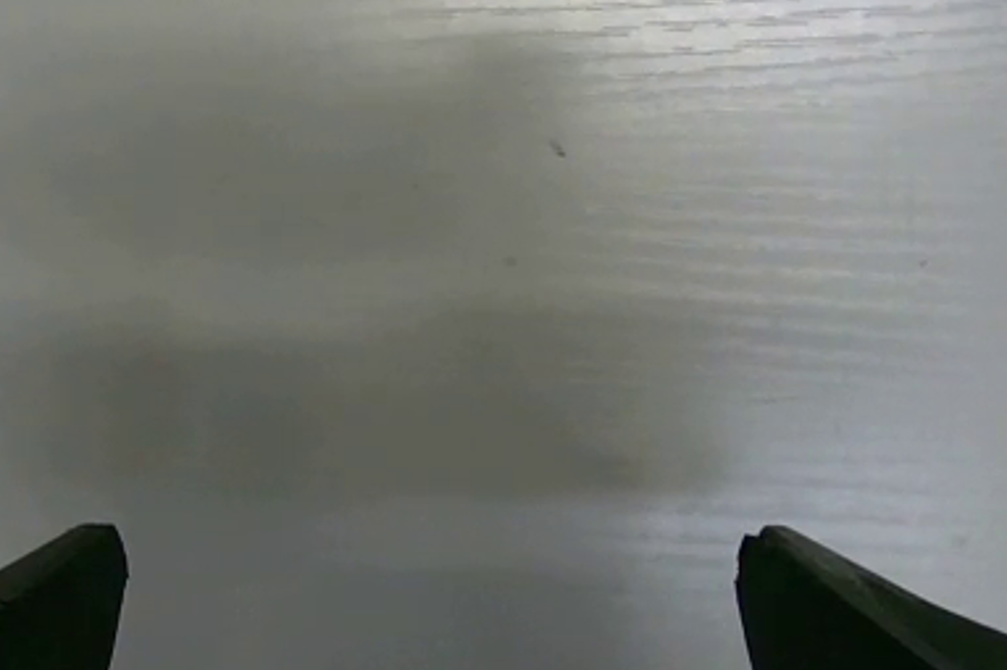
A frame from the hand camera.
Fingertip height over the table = 0.037 m
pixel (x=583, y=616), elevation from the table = 0.000 m
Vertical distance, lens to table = 0.174 m
